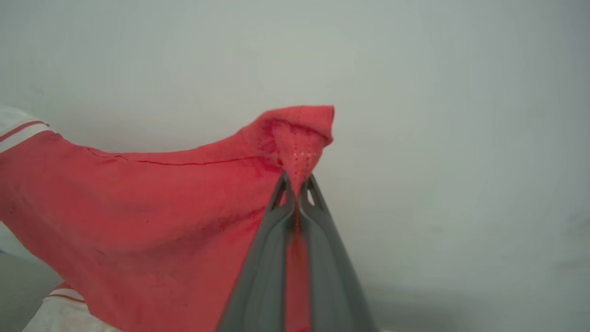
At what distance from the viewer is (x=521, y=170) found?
0.822ft

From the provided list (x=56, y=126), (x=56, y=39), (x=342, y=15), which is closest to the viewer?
(x=342, y=15)

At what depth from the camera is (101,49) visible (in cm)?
23.9

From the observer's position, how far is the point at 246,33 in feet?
0.707

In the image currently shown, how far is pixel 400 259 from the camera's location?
35.3 cm

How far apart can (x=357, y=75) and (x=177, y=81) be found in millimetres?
194

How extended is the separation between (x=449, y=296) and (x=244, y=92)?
1.583 feet

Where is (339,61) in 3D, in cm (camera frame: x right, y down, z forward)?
(4.5, -9.9, 21.9)

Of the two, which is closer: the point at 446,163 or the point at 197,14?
the point at 197,14

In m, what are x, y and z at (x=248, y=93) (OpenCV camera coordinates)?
(-0.049, -0.076, 0.245)

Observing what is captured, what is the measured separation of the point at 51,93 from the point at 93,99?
6.4 centimetres

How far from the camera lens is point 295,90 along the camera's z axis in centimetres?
23.7

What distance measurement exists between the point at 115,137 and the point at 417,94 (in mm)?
374

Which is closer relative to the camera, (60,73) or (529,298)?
(60,73)

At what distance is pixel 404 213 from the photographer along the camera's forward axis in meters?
0.304

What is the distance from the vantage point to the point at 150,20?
219 mm

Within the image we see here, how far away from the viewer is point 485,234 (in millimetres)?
305
